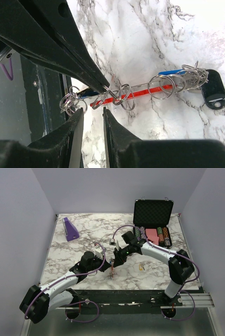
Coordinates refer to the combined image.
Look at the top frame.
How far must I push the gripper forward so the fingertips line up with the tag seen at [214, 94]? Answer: Something like 1.3 in.
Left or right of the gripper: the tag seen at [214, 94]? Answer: I'm going with right.
